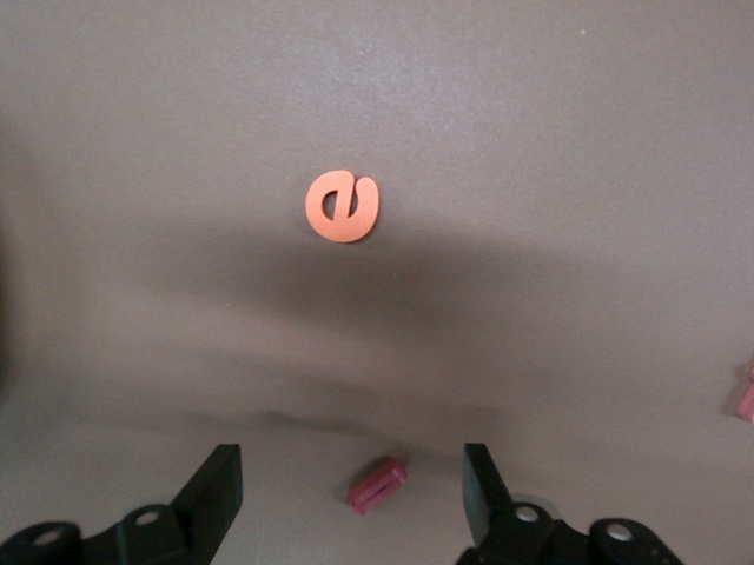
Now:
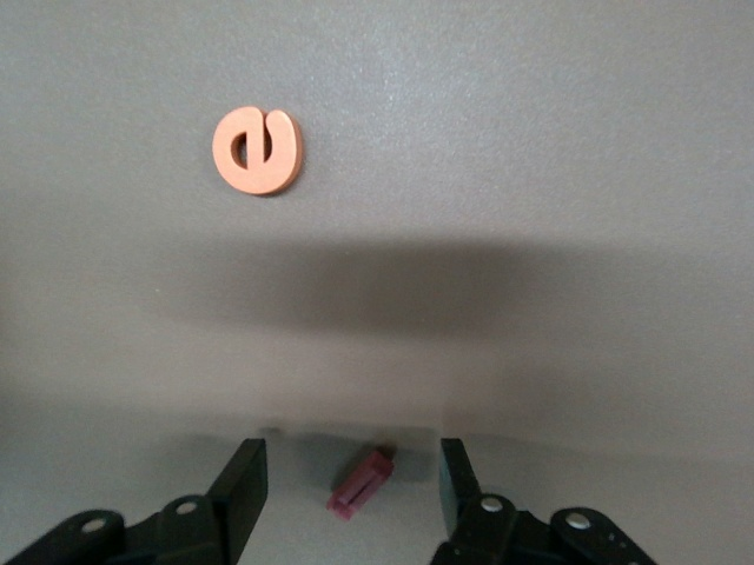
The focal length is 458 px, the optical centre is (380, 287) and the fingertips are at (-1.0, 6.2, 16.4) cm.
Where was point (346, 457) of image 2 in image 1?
[365, 461]
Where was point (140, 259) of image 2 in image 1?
[221, 277]
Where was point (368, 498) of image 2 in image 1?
[384, 497]
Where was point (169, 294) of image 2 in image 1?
[238, 308]
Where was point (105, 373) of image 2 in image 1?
[162, 364]
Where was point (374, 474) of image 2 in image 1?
[391, 480]
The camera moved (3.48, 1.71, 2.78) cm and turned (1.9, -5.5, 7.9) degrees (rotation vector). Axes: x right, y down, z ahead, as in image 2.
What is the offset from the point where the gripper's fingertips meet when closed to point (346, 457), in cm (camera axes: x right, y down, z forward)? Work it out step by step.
Match in image 1: (365, 461)
Lens distortion: small
Corrected for the turn = (365, 461) rotated by (-1.9, 5.5, -7.9) degrees = (435, 477)
Parallax in x = 435 - 346 = 89 px
Pixels from centre = 435 - 380 = 55 px
Depth = (focal length · move right - pixels from centre · move ahead) / parallax = (458 · 3.48 - 55 · 2.78) / 89 = (1593.84 - 152.9) / 89 = 1440.94 / 89 = 16.2 cm
Right of the camera = (x - centre x) · depth / focal length = (346 - 380) · 16.2 / 458 = -1.2 cm
Down from the camera = (y - centre y) · depth / focal length = (457 - 287) · 16.2 / 458 = 6.0 cm
From the fingertips = (right, down, depth) - fingertips = (-1.2, 6.0, 16.2) - (-1.0, 6.2, 16.4) = (-0.2, -0.2, -0.2) cm
Is that point where the fingertips would close? yes
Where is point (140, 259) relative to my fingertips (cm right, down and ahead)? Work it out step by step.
Match in image 1: (221, 277)
Lens distortion: small
Corrected for the turn = (221, 277) rotated by (-1.9, 5.5, -7.9) degrees = (270, 311)
Parallax in x = 270 - 140 = 130 px
Pixels from centre = 270 - 380 = -110 px
Depth = (focal length · move right - pixels from centre · move ahead) / parallax = (458 · 3.48 - (-110) · 2.78) / 130 = (1593.84 - (-305.8)) / 130 = 1899.64 / 130 = 14.6 cm
Right of the camera = (x - centre x) · depth / focal length = (140 - 380) · 14.6 / 458 = -7.7 cm
Down from the camera = (y - centre y) · depth / focal length = (259 - 287) · 14.6 / 458 = -0.9 cm
From the fingertips = (right, down, depth) - fingertips = (-7.7, -0.9, 14.6) - (-1.0, 6.2, 16.4) = (-6.7, -7.1, -1.8) cm
Is that point where the fingertips would close? no
